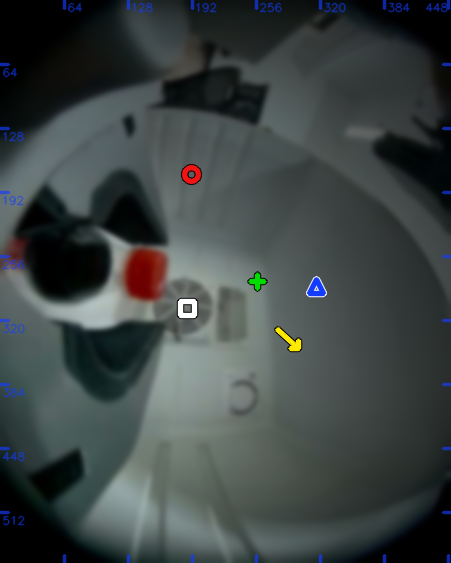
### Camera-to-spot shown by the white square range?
From the look of it, the spot shown by the white square is 17.9 centimetres from the camera.

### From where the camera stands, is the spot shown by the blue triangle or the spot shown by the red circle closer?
Between the spot shown by the blue triangle and the spot shown by the red circle, the one that comes first in depth is the spot shown by the blue triangle.

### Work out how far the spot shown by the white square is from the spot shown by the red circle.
distance from the spot shown by the white square to the spot shown by the red circle is roughly 21.1 centimetres

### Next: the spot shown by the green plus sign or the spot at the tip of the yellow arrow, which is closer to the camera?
Of the spot at the tip of the yellow arrow and the spot shown by the green plus sign, the one nearer the lens is the spot at the tip of the yellow arrow.

